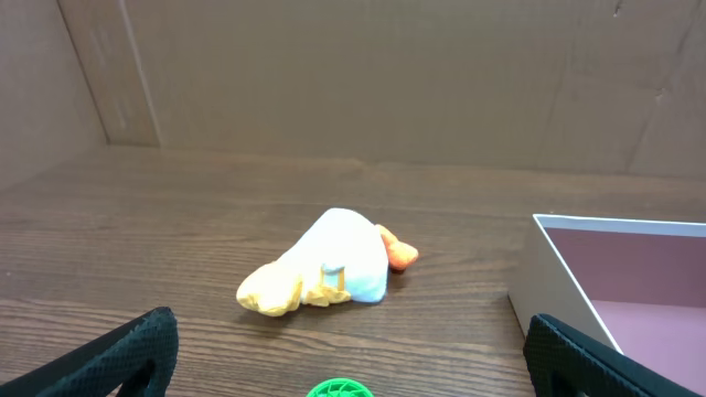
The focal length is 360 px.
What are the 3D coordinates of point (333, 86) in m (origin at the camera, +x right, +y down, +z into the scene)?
(-0.032, -0.178, 0.563)

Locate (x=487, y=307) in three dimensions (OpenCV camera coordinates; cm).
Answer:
(12.3, 9.9, 33.0)

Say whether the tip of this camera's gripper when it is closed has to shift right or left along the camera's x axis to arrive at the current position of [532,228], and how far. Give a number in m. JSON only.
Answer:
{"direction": "right", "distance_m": 0.150}

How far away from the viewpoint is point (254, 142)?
627mm

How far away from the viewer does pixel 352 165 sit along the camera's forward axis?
59.8 cm

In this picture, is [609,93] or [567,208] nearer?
[567,208]

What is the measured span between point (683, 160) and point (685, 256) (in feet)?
1.202

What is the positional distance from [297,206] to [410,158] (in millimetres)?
228

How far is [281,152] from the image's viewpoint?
24.83 inches

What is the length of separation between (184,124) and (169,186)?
0.501 feet

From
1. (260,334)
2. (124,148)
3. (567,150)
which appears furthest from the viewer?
(124,148)

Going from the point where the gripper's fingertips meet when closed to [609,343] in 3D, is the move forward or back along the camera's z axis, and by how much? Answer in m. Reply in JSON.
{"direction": "forward", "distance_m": 0.095}

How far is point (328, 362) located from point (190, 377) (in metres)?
0.103

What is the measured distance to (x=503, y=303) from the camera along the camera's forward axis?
0.335 meters

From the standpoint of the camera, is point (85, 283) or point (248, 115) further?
point (248, 115)

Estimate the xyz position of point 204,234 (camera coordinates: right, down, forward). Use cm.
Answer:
(-17.7, 4.1, 42.2)

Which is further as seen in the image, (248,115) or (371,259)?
(248,115)

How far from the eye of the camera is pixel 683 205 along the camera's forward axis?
49.8 centimetres

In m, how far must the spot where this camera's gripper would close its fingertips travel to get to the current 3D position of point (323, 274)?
0.207

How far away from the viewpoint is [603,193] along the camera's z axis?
0.524 metres

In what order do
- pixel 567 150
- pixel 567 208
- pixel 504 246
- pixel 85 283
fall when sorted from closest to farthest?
pixel 85 283 < pixel 504 246 < pixel 567 208 < pixel 567 150

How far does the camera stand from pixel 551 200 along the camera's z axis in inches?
19.94

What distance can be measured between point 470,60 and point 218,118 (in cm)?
41.7

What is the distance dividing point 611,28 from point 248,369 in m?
0.604

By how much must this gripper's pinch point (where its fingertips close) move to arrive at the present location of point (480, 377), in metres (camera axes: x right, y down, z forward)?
(0.096, 0.100, 0.173)

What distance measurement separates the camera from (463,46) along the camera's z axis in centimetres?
51.4

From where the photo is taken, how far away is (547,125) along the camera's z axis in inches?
21.91
